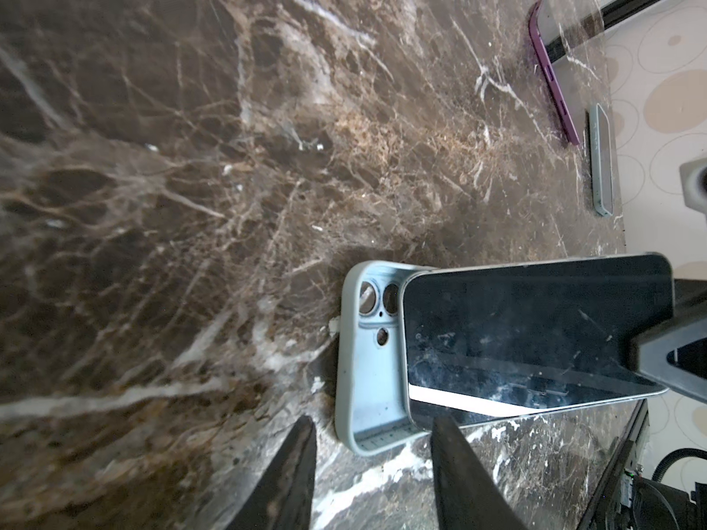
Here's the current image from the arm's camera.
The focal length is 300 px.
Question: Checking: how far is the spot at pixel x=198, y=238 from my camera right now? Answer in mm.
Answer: 96 mm.

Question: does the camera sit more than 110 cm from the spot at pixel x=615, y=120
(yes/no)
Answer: No.

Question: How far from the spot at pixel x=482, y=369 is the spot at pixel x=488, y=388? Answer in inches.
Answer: 0.4 in.

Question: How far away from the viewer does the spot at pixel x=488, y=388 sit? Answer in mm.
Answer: 133 mm.

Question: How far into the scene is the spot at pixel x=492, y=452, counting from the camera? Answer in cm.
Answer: 19.2 cm.

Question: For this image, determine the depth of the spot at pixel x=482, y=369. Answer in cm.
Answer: 13.3 cm.

